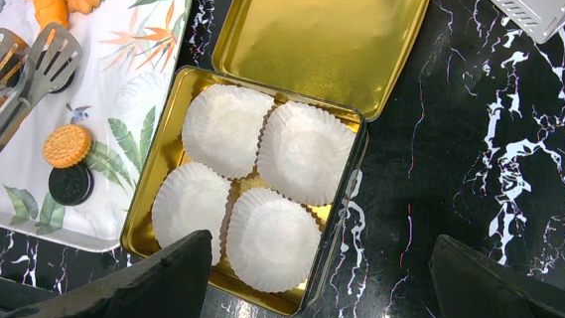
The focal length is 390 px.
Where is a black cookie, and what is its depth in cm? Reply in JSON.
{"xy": [70, 183], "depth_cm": 38.6}
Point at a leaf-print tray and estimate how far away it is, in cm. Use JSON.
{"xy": [131, 38], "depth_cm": 40.2}
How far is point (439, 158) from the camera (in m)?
0.332
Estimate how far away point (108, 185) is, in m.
0.391
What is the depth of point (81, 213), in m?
0.396
